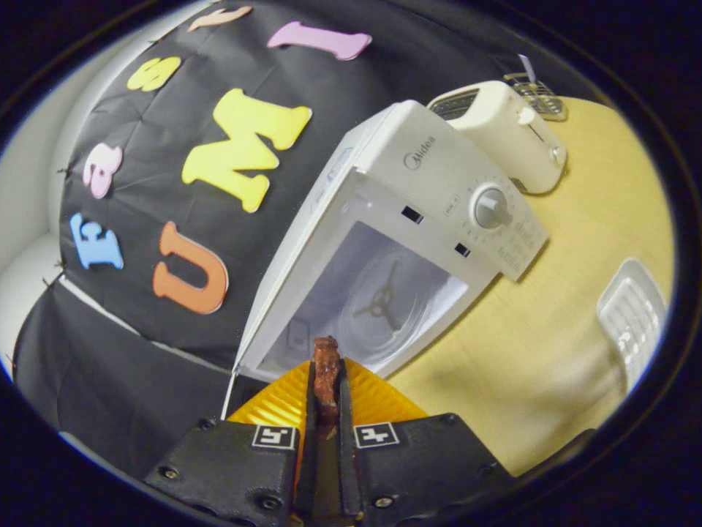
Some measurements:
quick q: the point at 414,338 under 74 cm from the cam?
Yes
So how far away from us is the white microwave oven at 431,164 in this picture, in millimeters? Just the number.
163
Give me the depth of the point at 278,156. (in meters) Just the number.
0.569
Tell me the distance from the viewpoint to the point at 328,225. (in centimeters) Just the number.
19.2
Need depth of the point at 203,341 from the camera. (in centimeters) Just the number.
74.4
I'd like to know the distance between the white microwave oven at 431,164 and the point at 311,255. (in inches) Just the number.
5.3
